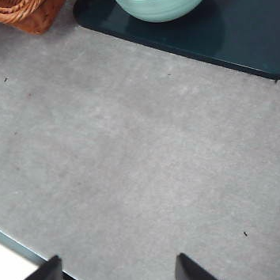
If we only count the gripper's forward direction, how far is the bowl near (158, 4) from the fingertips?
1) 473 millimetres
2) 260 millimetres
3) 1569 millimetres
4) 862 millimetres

2

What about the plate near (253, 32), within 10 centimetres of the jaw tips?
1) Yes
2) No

2

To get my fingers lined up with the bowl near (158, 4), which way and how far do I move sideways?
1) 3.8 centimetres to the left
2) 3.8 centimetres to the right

2

